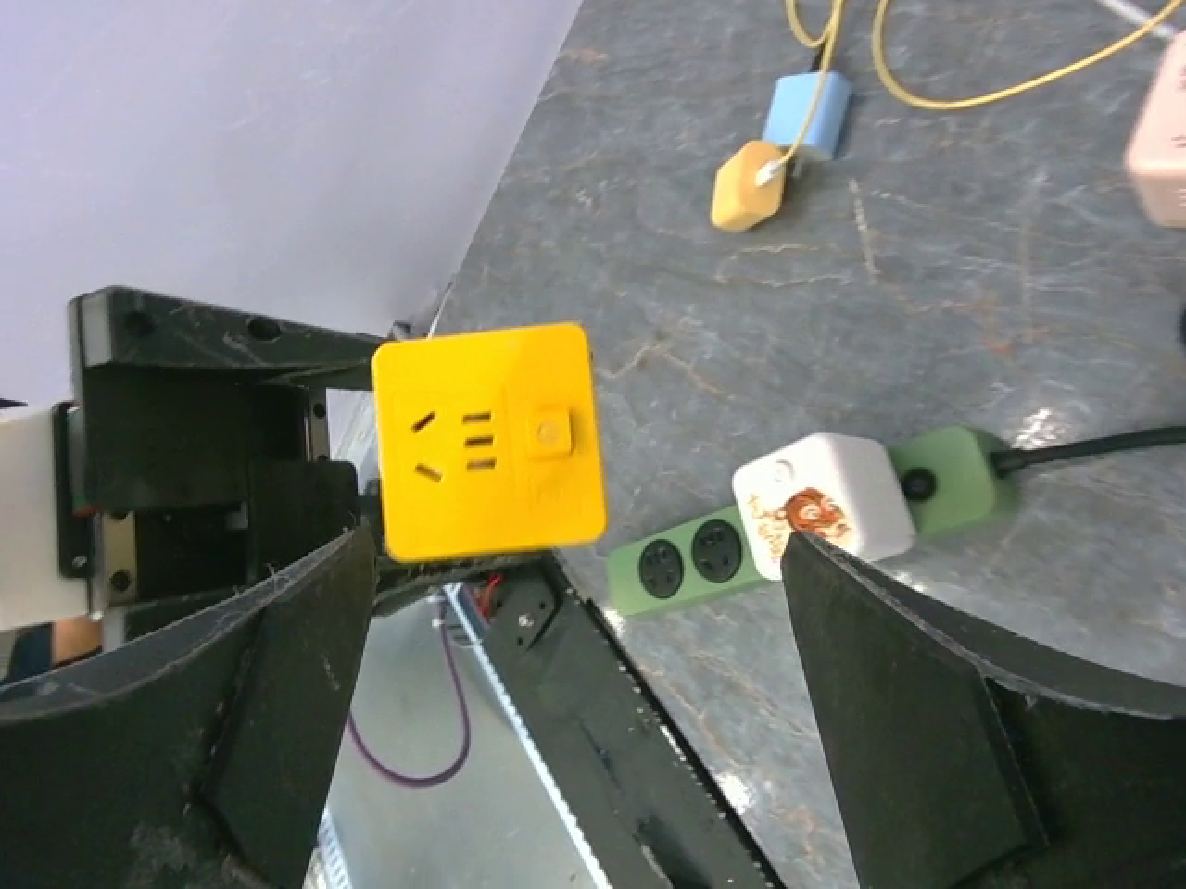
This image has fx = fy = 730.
Horizontally in the camera view, the space between the white cube @ column 829, row 486 and the yellow cube @ column 488, row 415 lies on which side of the yellow cube @ column 488, row 415, right or left? right
Would pulling the white cube @ column 829, row 486 to the left bring it closer to the centre of the photo? yes
